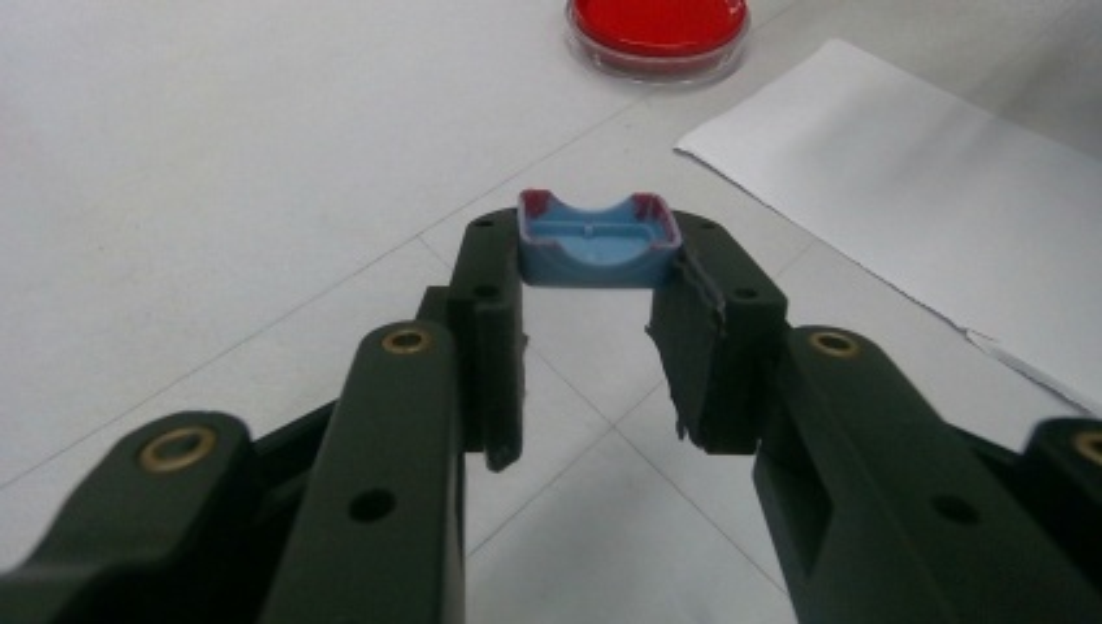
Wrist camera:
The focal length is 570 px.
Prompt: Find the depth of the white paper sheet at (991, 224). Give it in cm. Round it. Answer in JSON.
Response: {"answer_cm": 19}

